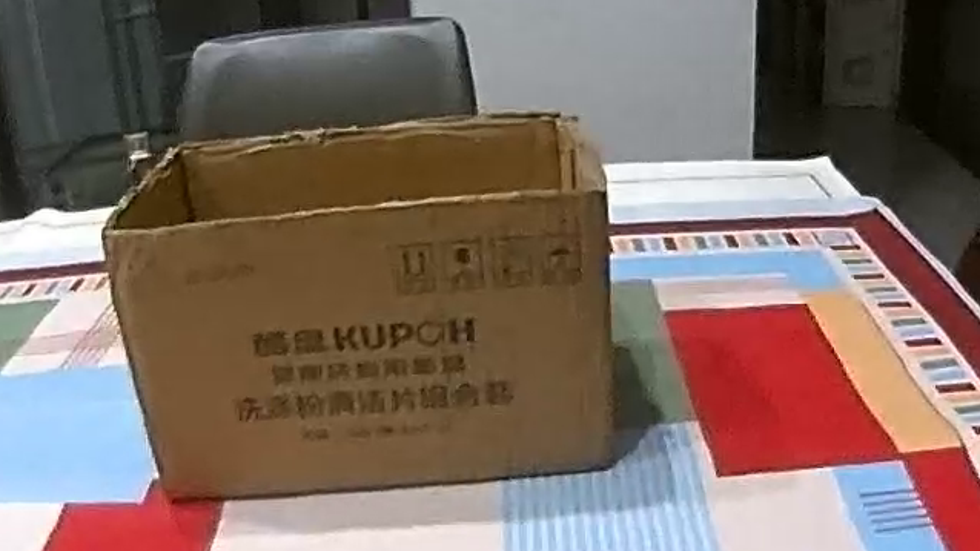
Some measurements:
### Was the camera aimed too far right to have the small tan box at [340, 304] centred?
Yes

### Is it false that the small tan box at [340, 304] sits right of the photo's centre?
Yes

